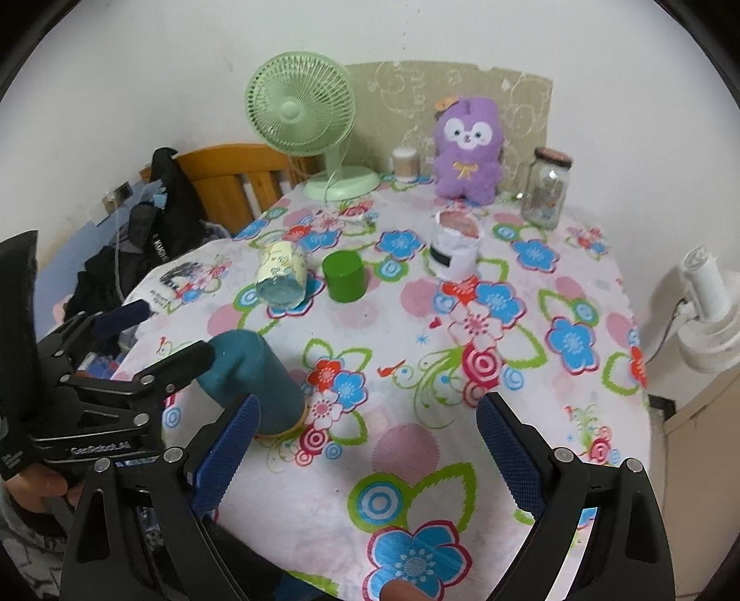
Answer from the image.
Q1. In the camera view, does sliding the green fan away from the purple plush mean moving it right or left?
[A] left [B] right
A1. A

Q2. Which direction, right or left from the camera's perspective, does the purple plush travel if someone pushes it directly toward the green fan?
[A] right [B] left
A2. B

